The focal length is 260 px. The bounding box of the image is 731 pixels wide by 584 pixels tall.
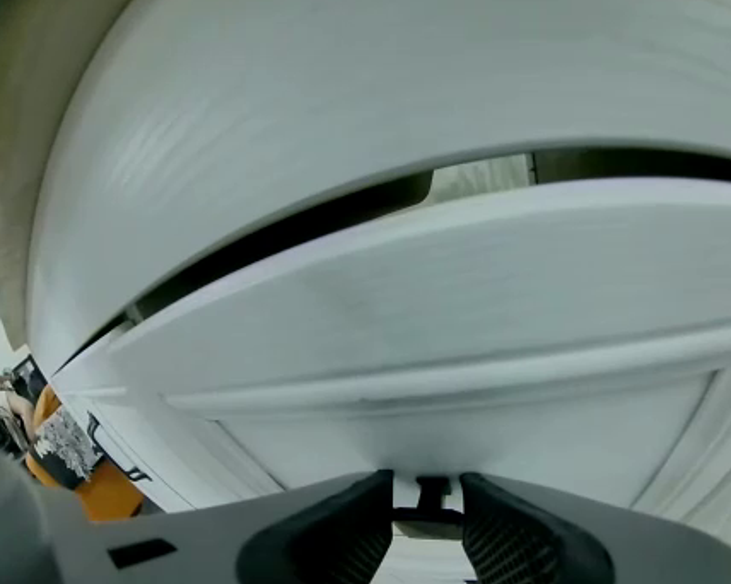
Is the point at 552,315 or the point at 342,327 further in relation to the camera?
the point at 342,327

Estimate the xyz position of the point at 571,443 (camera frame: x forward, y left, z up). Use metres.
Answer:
(0.069, -0.080, -0.058)

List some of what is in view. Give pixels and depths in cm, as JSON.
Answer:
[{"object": "small dark drawer handle", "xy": [431, 497], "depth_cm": 8.9}]

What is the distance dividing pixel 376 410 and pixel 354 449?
3.2cm

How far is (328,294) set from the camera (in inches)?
2.87

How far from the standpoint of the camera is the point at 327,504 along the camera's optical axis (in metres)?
0.067

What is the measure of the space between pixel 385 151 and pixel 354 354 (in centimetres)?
5.4

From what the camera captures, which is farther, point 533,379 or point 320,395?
point 320,395

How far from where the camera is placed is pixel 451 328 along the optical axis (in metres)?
0.064

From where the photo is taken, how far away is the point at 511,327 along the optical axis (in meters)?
0.057

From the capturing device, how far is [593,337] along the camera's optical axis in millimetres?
43

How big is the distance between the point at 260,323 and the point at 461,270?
0.064m

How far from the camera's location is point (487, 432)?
7.7 cm

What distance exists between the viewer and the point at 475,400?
0.070 metres

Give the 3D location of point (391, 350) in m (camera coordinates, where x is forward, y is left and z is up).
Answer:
(0.075, -0.007, -0.017)

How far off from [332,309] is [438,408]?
47mm

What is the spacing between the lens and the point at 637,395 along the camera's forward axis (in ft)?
0.143

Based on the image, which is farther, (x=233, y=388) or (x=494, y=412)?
(x=233, y=388)
